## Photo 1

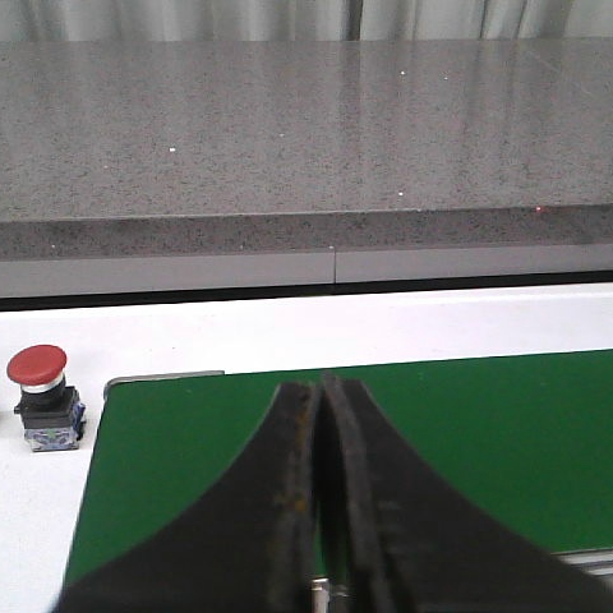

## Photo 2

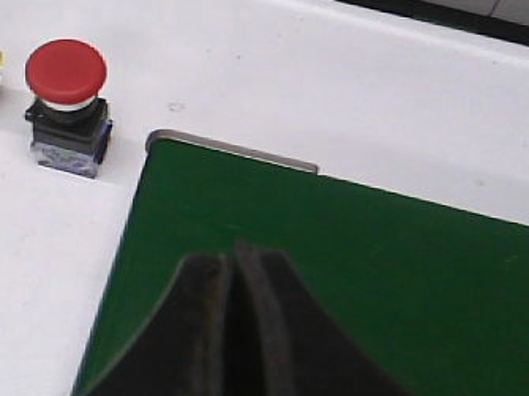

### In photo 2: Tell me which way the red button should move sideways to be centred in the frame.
Right

